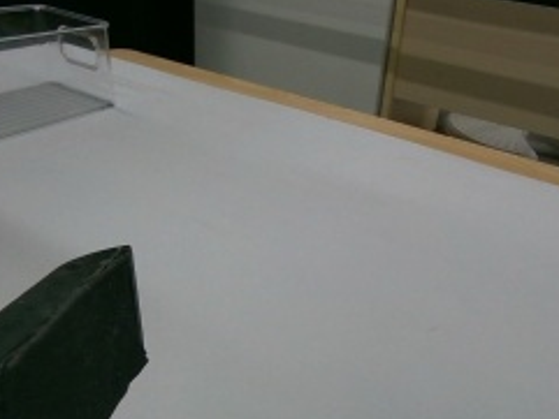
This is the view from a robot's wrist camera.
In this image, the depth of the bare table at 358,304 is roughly 26 cm.
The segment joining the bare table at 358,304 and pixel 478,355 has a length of 6 cm.
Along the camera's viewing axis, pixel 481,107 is 142 cm out.
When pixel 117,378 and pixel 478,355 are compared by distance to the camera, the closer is pixel 117,378.
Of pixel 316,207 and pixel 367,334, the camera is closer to pixel 367,334.
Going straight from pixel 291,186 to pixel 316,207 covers 3 cm.
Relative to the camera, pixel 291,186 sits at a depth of 37 cm.
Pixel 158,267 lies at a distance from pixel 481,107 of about 136 cm.
